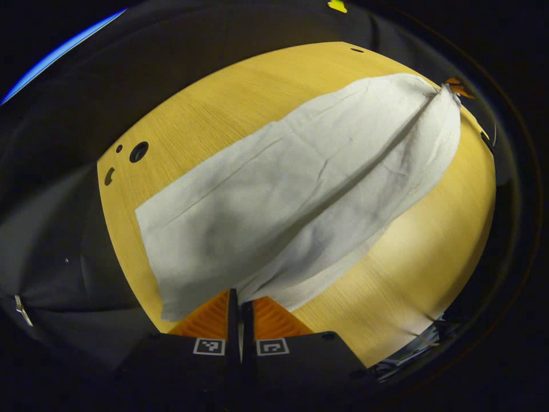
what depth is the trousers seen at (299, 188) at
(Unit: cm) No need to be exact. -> 21 centimeters
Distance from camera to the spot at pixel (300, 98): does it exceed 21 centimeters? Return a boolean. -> true
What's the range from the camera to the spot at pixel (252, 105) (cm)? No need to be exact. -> 27 centimeters
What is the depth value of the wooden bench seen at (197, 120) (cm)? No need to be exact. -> 28 centimeters
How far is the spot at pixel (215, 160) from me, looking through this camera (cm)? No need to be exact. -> 24 centimeters
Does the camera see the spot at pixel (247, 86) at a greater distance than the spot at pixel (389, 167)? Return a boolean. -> true
